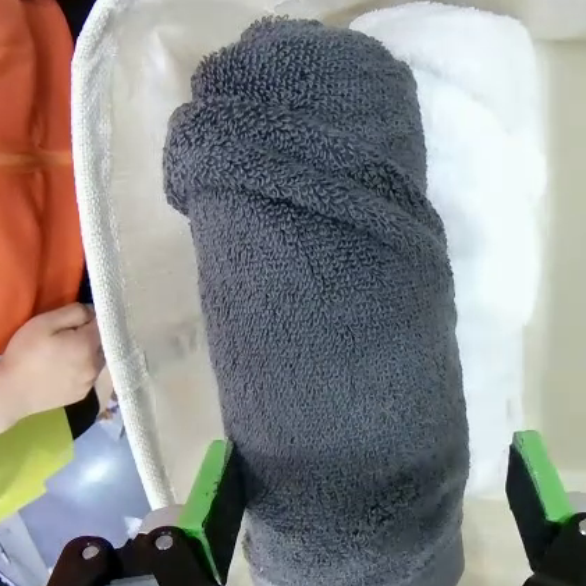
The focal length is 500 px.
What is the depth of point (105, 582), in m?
0.08
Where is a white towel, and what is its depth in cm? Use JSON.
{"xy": [469, 56], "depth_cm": 15.4}
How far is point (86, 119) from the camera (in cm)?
14.4
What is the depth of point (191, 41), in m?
0.16
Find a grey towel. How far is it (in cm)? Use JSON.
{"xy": [295, 144], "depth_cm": 11.0}
